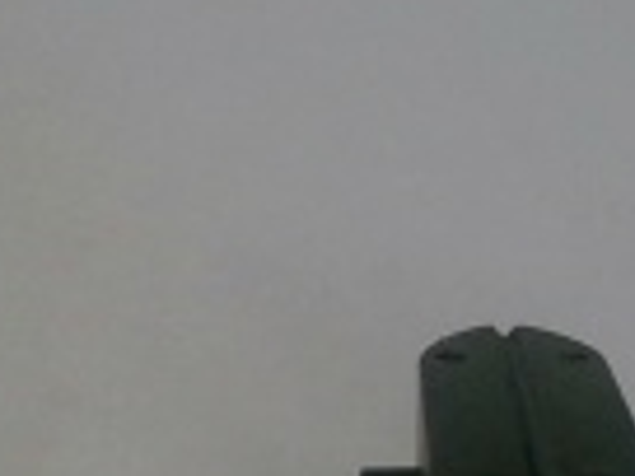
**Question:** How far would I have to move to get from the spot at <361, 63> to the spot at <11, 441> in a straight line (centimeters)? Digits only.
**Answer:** 13.3

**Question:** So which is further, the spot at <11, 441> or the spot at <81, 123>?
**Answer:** spot at <81, 123>

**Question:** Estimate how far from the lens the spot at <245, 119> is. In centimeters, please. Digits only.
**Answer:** 26.0

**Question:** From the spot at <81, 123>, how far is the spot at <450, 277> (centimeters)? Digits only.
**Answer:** 10.2

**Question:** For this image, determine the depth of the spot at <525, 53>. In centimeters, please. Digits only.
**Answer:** 27.3

